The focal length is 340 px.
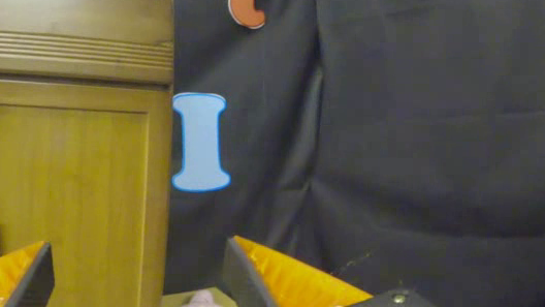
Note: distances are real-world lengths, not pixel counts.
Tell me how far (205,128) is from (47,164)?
0.58m

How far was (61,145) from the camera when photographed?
34.3 cm

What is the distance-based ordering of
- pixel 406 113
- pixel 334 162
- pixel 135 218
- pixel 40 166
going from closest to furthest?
pixel 40 166 < pixel 135 218 < pixel 406 113 < pixel 334 162

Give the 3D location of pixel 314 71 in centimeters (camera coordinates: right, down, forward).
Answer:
(16.6, -32.2, 118.6)

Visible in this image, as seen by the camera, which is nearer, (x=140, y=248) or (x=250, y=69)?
(x=140, y=248)

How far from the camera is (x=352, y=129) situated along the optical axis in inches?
44.08

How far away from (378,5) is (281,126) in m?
0.61

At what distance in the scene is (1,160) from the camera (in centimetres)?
29.6

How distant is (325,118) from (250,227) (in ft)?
1.62

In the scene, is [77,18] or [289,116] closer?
[77,18]

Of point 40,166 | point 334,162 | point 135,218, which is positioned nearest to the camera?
point 40,166

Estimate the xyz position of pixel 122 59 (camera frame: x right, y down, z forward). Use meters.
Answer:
(-0.191, -0.140, 0.383)

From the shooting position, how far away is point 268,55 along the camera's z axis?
1068mm

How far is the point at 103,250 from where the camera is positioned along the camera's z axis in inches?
15.50

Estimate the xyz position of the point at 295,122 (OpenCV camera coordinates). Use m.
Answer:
(0.082, -0.116, 1.147)

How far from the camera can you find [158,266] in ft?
1.46

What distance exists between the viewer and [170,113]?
43.1 cm

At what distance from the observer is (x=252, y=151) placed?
1.02 meters

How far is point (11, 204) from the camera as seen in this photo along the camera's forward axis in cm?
30.8

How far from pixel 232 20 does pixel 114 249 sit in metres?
0.86

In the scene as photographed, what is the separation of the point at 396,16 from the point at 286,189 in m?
0.77

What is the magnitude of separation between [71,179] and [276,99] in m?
0.79

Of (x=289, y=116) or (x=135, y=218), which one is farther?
(x=289, y=116)
